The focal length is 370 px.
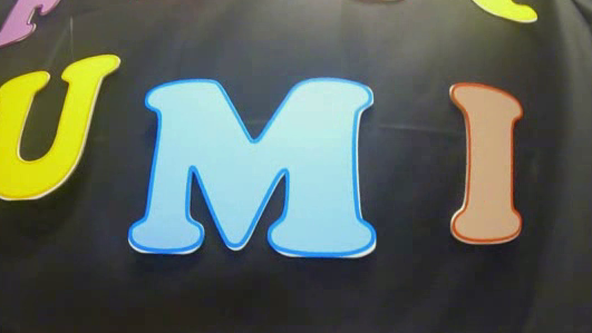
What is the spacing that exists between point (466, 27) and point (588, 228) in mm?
490

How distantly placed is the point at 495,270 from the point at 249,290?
0.403 m

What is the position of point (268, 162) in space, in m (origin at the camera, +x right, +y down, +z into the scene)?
(-0.038, -0.008, 0.493)

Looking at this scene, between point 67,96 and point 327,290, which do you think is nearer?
point 327,290

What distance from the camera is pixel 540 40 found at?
0.597 meters

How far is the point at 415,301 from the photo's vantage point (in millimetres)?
479

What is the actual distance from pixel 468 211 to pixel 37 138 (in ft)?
2.458

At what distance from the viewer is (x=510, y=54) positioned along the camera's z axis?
0.580m

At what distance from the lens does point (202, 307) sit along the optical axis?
46.1 centimetres

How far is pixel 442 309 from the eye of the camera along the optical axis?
481 mm

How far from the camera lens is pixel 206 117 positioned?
20.35 inches

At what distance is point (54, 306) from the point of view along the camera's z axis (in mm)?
460

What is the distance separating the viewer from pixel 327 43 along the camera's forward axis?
0.569 m

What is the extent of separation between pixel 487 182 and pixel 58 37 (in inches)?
35.28

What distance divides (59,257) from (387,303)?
0.538m

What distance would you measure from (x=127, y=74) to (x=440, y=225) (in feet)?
1.933

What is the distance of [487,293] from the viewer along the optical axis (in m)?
0.490

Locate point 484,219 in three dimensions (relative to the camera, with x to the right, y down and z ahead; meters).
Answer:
(0.301, 0.082, 0.505)

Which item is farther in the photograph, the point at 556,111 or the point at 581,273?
the point at 556,111

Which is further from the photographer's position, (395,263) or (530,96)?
(530,96)

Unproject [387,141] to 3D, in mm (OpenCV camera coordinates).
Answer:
(134, -45, 518)
